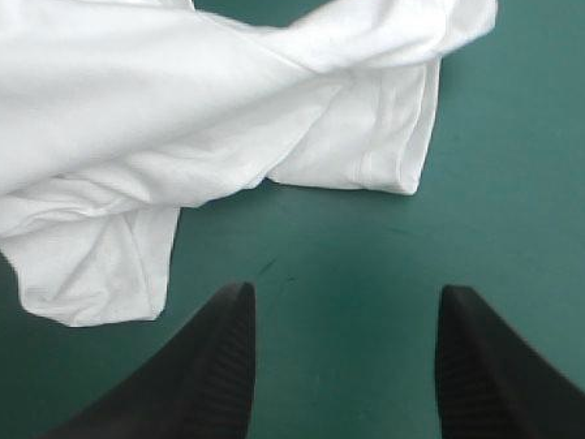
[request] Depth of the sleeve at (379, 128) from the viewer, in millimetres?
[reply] about 309 mm
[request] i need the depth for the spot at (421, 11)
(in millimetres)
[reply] about 267 mm
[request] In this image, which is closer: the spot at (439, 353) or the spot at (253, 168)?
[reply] the spot at (439, 353)
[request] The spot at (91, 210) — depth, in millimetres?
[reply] about 319 mm
